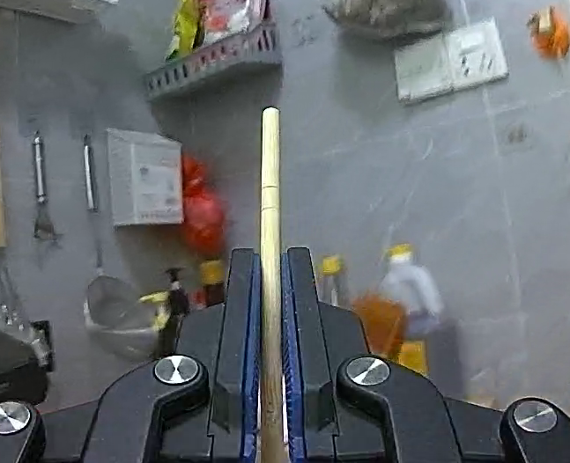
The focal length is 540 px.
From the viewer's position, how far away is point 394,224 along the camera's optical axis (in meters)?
0.826

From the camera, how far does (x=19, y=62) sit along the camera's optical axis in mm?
770

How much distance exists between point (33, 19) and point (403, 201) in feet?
2.210

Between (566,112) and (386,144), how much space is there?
284 mm

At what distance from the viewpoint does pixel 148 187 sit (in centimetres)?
88.1

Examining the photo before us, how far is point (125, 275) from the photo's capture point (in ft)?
2.978

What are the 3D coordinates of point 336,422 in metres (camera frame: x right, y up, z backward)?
(0.008, -0.031, -0.083)

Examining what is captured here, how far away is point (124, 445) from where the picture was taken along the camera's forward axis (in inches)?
2.75

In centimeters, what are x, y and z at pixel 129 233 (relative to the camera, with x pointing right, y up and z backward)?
(-27.0, -0.9, -92.2)

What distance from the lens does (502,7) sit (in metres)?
0.694

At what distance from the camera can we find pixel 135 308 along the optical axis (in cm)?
90.2

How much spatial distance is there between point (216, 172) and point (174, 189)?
0.133m

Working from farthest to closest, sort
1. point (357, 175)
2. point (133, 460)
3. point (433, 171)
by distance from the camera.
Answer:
point (357, 175), point (433, 171), point (133, 460)

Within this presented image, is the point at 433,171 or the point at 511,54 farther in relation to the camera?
the point at 433,171

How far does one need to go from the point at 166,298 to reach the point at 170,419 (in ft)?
2.865

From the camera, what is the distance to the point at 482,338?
2.479ft

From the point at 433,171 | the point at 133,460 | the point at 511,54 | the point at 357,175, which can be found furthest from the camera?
the point at 357,175

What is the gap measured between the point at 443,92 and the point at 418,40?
0.090 meters

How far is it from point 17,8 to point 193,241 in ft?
1.664

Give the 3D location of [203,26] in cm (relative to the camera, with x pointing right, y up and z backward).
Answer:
(-14.9, 36.8, -92.6)

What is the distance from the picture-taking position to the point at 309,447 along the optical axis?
79 millimetres

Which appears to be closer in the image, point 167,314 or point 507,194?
point 507,194

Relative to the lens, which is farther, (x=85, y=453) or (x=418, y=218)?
(x=418, y=218)
